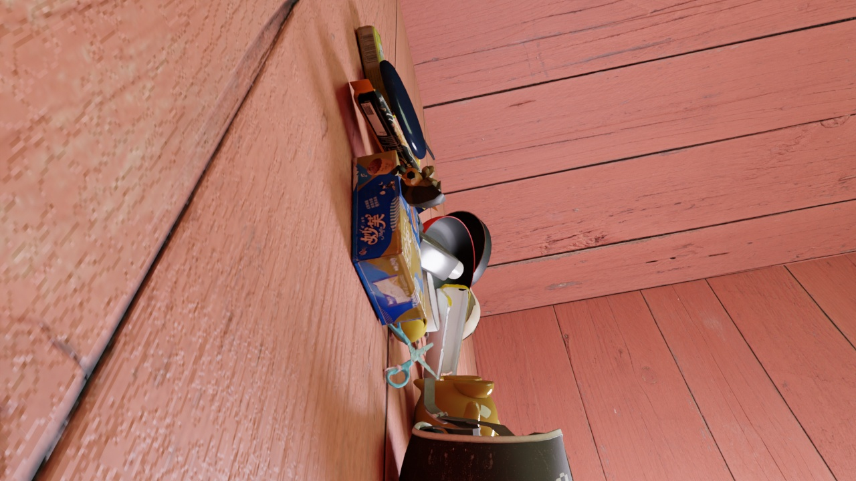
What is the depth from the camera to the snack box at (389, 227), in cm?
88.9
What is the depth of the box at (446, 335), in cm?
119.9
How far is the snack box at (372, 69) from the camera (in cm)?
124.5
